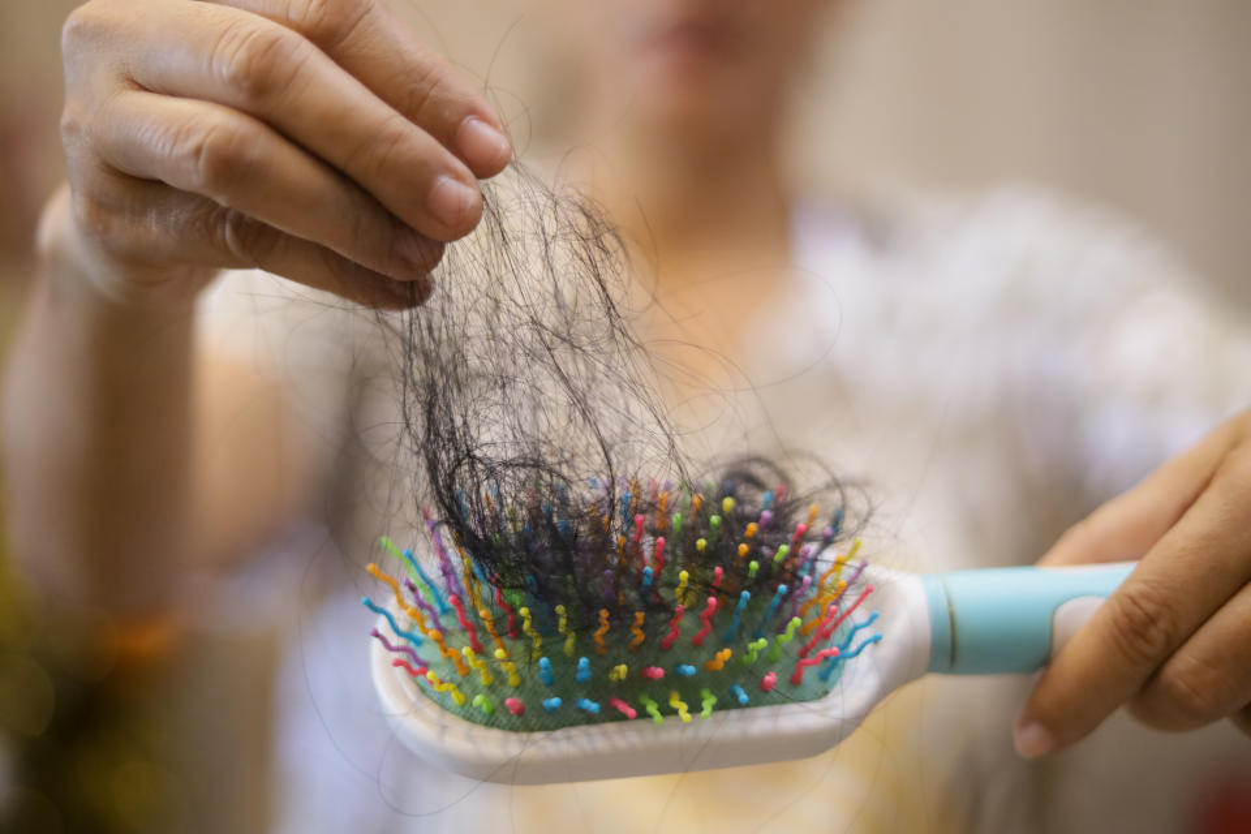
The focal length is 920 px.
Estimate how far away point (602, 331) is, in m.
0.210
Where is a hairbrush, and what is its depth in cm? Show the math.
Location: (680, 632)
Endpoints: (373, 653), (1129, 570)
Apparent size = √((1129 - 373)² + (653 - 570)²) = 761 px
Physical size ≈ 16.3 cm
Distance = focal length × physical size / apparent size = 920 × 16.3 / 761 = 19.7 cm
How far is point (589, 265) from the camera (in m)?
0.213
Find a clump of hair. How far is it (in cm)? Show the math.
Location: (571, 424)
Endpoints: (446, 256), (704, 592)
Apparent size = √((704 - 446)² + (592 - 256)²) = 424 px
Physical size ≈ 9.3 cm
Distance = focal length × physical size / apparent size = 920 × 9.3 / 424 = 20.2 cm
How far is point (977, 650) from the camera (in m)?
0.212
